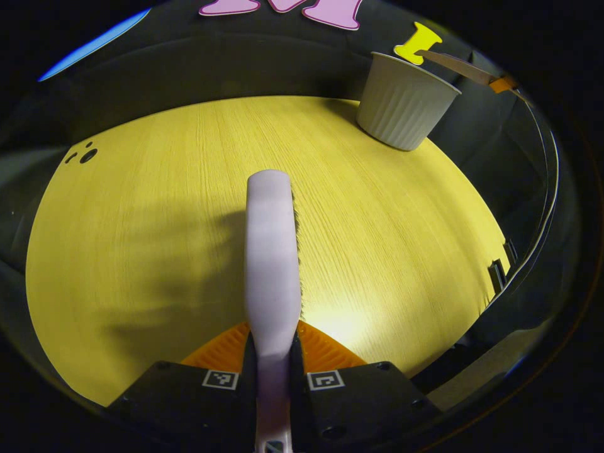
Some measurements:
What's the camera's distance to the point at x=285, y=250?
That's 11.9 cm.
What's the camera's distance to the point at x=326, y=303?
That's 18.8 cm.
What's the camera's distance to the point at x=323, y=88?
That's 38.5 cm.
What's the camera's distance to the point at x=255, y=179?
That's 13.9 cm.
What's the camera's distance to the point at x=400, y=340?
That's 18.2 cm.
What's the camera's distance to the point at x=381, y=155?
That's 33.3 cm.
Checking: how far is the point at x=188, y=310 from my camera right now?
15.2 cm, roughly.
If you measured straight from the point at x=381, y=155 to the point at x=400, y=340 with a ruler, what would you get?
Approximately 33.6 cm.
